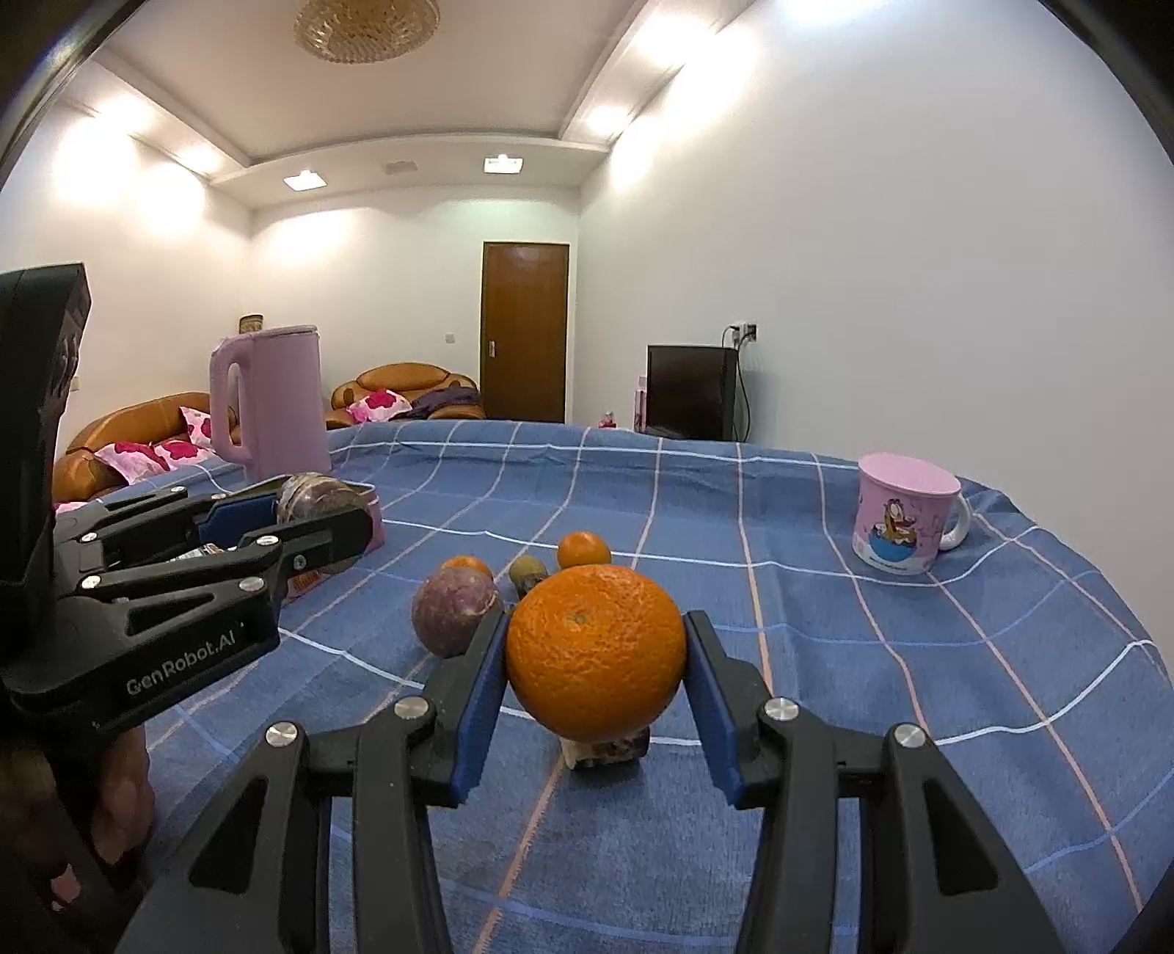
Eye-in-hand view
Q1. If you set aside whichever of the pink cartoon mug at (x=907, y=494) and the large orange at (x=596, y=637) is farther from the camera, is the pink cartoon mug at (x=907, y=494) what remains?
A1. no

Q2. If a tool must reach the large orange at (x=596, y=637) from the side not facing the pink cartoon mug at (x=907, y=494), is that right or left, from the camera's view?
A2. left

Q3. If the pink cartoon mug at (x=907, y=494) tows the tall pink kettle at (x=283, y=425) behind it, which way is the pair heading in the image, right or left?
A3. right

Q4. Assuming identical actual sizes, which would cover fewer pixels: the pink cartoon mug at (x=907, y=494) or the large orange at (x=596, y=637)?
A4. the pink cartoon mug

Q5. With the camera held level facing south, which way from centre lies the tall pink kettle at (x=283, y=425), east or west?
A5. east

